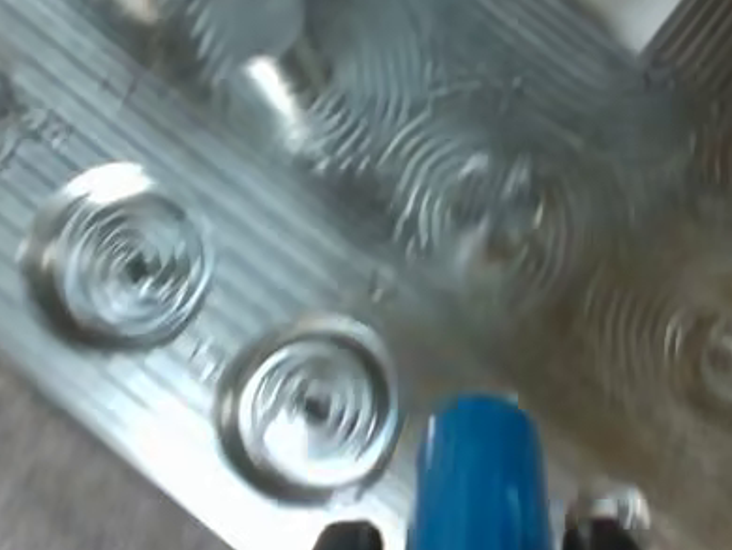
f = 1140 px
Roughly how much farther back than the blue cylinder at (473, 534) is the spot at pixel (183, 475)? Use a full sentence.
Answer: The difference in camera distance, the spot at pixel (183, 475) minus the blue cylinder at (473, 534), is 13.6cm.
what is distance between the spot at pixel (627, 323) and the blue cylinder at (473, 534)
Use a full sentence.
Answer: Measured in 3D, the distance from the spot at pixel (627, 323) to the blue cylinder at (473, 534) is 14.0cm.
What's the range from the camera to the spot at pixel (368, 494)? Use a full sentence.
Answer: The spot at pixel (368, 494) appears at a camera distance of 24.5cm.
What is the distance between the camera and the spot at pixel (211, 504)? Use a full sentence.
Answer: From the lens, the spot at pixel (211, 504) is about 24.6cm away.
